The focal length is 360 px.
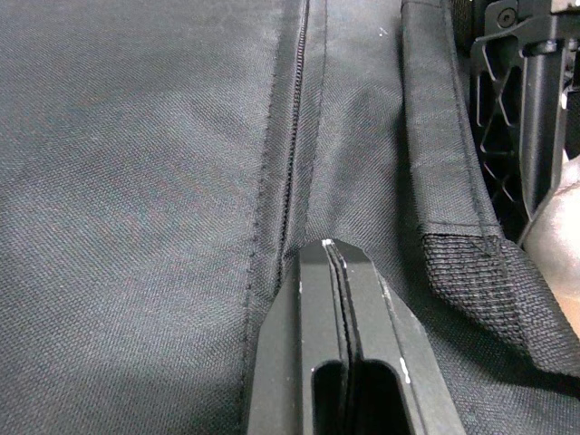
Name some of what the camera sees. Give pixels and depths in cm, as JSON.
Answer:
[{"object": "strap handle", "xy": [470, 264], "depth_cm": 8.5}]

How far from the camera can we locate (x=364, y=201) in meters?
0.11

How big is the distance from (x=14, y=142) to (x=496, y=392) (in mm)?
144

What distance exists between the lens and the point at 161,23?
0.14m

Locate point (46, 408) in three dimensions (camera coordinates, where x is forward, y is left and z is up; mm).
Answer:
(70, 50, -39)

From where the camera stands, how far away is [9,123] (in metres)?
0.11

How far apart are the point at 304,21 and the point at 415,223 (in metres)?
0.09

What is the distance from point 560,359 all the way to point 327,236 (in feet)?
0.19

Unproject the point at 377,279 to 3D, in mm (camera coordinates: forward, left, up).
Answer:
(73, -17, -13)

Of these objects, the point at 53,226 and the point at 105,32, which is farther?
the point at 105,32

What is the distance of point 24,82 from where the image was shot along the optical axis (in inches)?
4.58

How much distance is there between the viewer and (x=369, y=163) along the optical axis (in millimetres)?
116

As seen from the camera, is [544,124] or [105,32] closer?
[544,124]

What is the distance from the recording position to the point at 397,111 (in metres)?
0.13

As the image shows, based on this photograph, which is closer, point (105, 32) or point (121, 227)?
point (121, 227)

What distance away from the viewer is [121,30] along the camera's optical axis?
139mm

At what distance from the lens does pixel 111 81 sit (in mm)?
121

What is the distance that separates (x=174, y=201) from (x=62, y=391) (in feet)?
0.16
